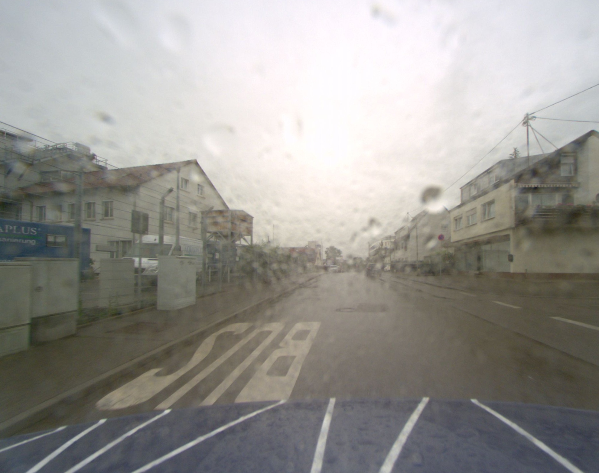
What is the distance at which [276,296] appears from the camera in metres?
12.9

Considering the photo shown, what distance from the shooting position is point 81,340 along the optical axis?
573 cm

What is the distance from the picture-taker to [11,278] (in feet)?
15.5

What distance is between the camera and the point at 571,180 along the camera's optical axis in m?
16.3

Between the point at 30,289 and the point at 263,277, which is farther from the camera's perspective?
the point at 263,277

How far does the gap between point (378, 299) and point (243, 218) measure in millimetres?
13451

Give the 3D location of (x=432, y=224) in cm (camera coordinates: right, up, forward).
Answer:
(2321, 206, 4524)

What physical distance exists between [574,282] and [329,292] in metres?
16.4

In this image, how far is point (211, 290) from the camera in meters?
11.5

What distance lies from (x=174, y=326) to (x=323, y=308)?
15.2ft

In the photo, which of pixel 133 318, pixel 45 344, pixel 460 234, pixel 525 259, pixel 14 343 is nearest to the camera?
pixel 14 343

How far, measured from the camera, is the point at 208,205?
30.0 metres

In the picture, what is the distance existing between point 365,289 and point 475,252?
47.3ft

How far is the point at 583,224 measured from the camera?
576 inches

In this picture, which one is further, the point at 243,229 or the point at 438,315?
the point at 243,229

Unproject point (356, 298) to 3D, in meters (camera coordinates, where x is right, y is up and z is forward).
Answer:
(2.50, -2.70, 11.46)

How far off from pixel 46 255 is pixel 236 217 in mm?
10042

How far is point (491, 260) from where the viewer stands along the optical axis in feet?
65.8

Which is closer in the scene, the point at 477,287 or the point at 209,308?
the point at 209,308

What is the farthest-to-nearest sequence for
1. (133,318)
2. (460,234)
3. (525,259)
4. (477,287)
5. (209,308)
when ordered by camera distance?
(460,234) > (525,259) > (477,287) > (209,308) > (133,318)

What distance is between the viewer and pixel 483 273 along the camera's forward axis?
2063 cm

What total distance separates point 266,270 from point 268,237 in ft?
7.44

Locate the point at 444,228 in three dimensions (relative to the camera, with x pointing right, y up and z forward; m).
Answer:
(25.19, 1.34, 45.08)
